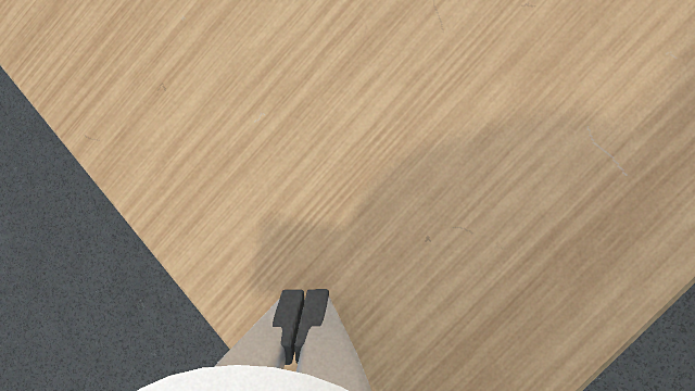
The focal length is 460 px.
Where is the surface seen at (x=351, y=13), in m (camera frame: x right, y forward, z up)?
(0.002, 0.190, 0.075)

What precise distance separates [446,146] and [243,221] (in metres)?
0.088

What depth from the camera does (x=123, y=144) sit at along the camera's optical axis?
212 mm

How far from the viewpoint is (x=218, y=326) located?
18.8cm

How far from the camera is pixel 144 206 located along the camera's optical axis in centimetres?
20.5

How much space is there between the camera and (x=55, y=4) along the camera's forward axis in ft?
0.767

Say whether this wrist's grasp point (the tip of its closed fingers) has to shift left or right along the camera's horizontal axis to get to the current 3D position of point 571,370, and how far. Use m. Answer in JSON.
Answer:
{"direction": "right", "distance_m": 0.091}

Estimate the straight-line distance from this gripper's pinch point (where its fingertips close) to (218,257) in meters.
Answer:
0.043

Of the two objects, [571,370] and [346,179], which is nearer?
[571,370]

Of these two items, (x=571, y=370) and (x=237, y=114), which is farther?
(x=237, y=114)

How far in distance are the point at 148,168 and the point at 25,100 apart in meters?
1.206

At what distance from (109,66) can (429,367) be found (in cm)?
19.7

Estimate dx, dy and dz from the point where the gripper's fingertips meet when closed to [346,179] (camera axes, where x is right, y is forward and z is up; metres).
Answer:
(0.016, 0.006, 0.045)

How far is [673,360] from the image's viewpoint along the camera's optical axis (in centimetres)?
72.4

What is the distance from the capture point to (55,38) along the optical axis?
0.231 m

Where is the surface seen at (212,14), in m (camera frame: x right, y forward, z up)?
(-0.061, 0.208, 0.082)

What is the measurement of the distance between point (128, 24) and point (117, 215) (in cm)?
92.2

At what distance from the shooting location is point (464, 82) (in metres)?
0.174

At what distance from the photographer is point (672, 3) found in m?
0.159

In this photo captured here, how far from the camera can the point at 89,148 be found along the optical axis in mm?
217

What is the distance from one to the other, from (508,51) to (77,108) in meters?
0.197

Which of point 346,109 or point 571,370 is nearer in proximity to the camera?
point 571,370

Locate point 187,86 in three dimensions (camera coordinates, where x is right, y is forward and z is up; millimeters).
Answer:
(-72, 207, 49)

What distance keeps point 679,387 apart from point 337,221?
0.805 m
